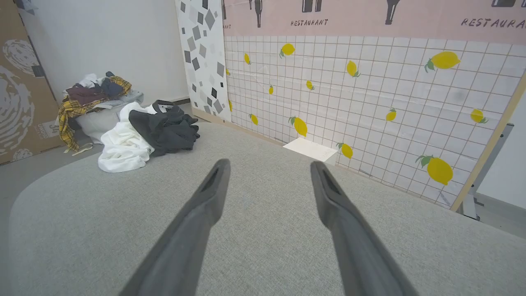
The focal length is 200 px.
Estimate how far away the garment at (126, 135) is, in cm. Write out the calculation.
Real span ≈ 15.1 cm
Edge pixels: (125, 171), (127, 104)
Span in the image = sqrt((127 - 125)^2 + (171 - 104)^2) = 67 px
Depth = focal length * real span / span in the image = 200 * 15.1 / 67 = 45.1 cm
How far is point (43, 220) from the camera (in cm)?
30.9
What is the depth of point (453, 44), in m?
0.537
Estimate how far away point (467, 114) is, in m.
0.567
